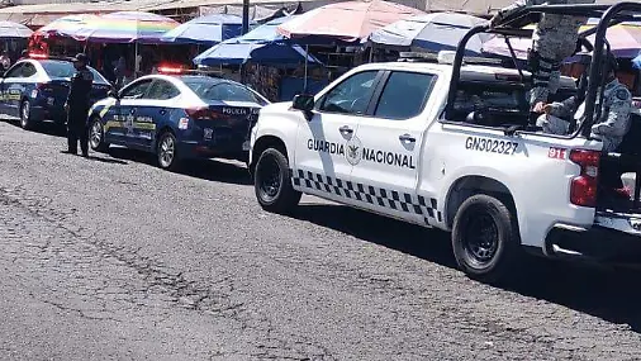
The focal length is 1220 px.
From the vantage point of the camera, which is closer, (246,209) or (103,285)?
(103,285)

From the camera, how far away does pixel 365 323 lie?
26.8 feet

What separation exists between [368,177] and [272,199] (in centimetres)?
205

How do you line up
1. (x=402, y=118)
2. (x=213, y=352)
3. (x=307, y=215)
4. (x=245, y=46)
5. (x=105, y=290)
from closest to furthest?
(x=213, y=352) → (x=105, y=290) → (x=402, y=118) → (x=307, y=215) → (x=245, y=46)

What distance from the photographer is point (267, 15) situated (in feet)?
91.9

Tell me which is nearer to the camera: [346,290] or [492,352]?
[492,352]

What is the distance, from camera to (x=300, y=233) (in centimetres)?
1209

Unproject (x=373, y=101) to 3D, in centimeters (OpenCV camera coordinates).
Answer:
(49, -76, 1185)

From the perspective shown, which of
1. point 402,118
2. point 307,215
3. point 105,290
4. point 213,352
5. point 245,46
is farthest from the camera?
point 245,46

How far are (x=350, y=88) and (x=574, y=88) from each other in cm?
262

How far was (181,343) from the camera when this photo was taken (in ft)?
23.6

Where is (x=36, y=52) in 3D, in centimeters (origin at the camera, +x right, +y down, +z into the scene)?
(-861, -388, 3622)

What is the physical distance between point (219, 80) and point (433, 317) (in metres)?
10.5

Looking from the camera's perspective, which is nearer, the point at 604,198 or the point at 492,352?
the point at 492,352

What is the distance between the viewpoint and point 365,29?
60.8 feet

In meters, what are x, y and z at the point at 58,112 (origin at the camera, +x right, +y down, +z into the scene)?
(-5.06, -1.32, 23.24)

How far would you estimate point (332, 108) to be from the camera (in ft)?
41.0

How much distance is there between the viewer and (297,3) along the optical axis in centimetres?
2765

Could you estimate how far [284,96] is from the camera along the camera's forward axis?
25.1 m

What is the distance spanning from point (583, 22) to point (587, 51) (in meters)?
1.26

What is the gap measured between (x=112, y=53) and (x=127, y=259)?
25027 millimetres

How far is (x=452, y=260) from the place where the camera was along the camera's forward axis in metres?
11.3

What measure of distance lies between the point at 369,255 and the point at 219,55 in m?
10.9
